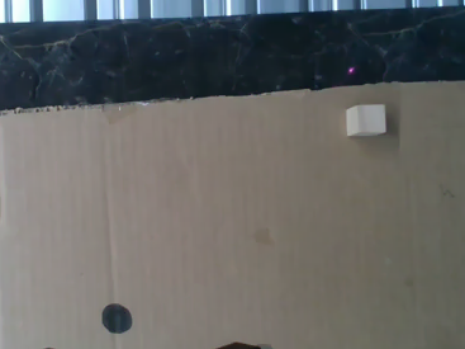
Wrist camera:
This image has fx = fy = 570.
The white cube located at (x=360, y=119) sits 402 mm from the camera.
